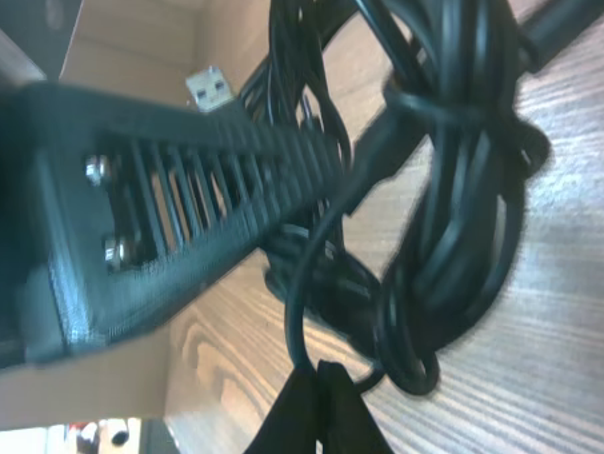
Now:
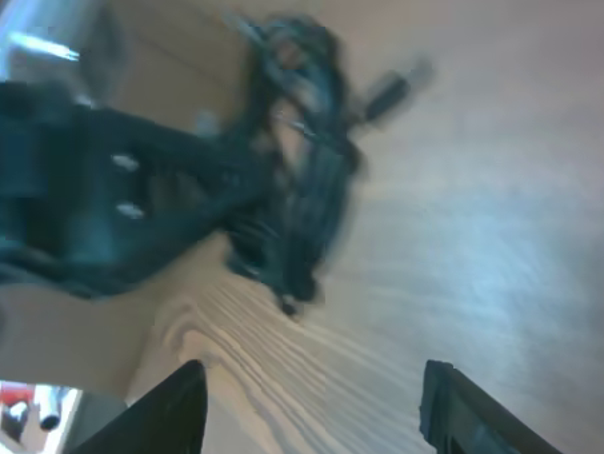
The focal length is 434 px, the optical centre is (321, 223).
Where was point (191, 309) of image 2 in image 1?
[198, 320]
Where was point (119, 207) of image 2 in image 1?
moved
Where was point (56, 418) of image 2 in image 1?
[125, 433]
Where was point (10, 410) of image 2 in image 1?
[82, 433]
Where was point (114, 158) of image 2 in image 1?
moved
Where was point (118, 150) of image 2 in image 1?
moved
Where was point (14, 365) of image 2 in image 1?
[39, 412]
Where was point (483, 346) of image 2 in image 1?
[512, 347]
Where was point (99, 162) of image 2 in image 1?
moved
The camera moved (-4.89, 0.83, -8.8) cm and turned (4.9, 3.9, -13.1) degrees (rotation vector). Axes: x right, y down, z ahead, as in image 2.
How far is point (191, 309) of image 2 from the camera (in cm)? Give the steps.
Match in image 1: (198, 320)
Lens distortion: small
With the camera's turn undone = (198, 320) rotated by (-4.9, -3.9, 13.1) degrees = (139, 327)
Shift in x = 139 − 191 = -52 px
Pixels from centre = 139 − 321 = -182 px
Depth = (focal length × move right − pixels from centre × move ahead) / shift = (434 × (-4.89) − (-182) × (-8.8)) / (-52) = (-2122.26 − 1601.6) / (-52) = -3723.86 / (-52) = 71.6 cm
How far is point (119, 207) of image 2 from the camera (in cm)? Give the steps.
Match in image 1: it moved, so can't triangulate
Depth by eye ≈ 16.3 cm
